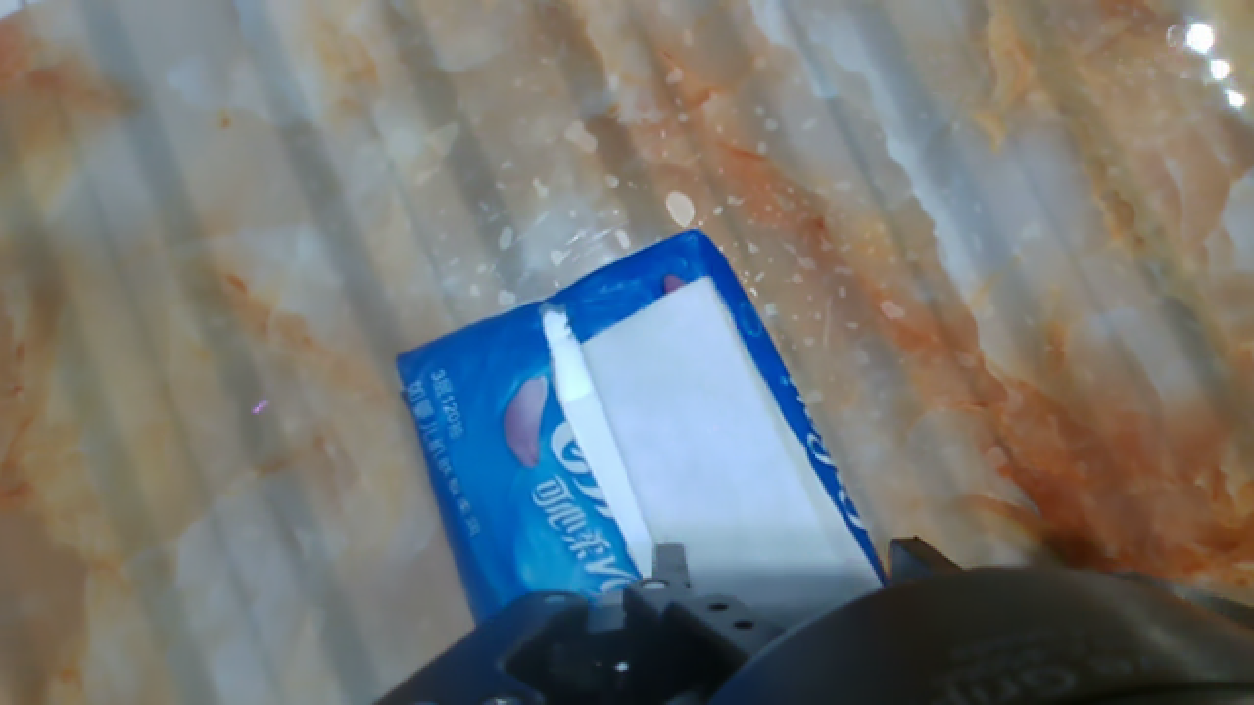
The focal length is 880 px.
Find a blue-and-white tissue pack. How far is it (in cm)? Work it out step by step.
Position in the image: (620, 437)
Endpoints: (453, 552), (800, 401)
Size in the image = sqrt((800 - 453)^2 + (552 - 401)^2) = 378 px
Actual size ≈ 9.6 cm
Depth = focal length * actual size / size in the image = 880 * 9.6 / 378 = 22.3 cm
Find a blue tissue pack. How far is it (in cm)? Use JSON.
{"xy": [533, 531], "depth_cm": 20.6}
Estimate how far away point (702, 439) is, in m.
0.211
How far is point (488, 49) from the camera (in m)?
0.286
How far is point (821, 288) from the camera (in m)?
0.275
